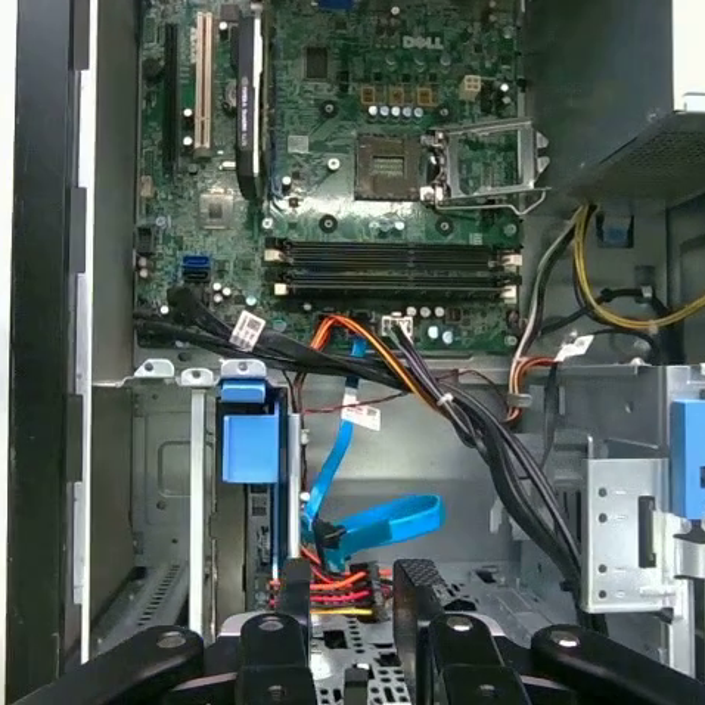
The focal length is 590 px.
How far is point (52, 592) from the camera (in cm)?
20.5
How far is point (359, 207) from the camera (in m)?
0.375
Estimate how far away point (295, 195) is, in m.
0.373
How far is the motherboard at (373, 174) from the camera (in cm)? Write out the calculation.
True size ≈ 24.4 cm
Endpoints: (139, 169), (532, 179)
Apparent size = sqrt((532 - 139)^2 + (179 - 169)^2) = 393 px
Depth = focal length * true size / apparent size = 590 * 24.4 / 393 = 36.6 cm
